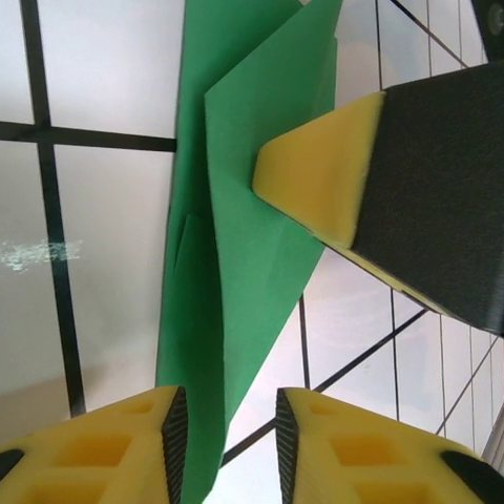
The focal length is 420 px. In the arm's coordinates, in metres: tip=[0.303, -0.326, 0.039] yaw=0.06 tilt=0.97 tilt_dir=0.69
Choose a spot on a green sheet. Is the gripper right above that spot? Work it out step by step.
Green sheet: at (240, 261)
Going straight down, the gripper lands at: (148, 383)
Error right in the image ~ 0.025 m
Error up in the image ~ 0.034 m
Image right, in the arm's axes = (cos(yaw), sin(yaw)) = (cos(0.06), sin(0.06)) = (0.998, 0.060)
Image up, in the arm's axes = (-sin(yaw), cos(yaw)) = (-0.060, 0.998)
Move = error right * image right + error up * image up = 0.025 * (0.998, 0.060) + 0.034 * (-0.060, 0.998) = (0.023, 0.035) m
New position = tip + move = (0.303, -0.326) + (0.023, 0.035) = (0.326, -0.291) m
Distance to move = sqrt(0.023**2 + 0.035**2) = 0.042 m
Lined up (within 0.02 m)? 0.042 >= 0.02, so no
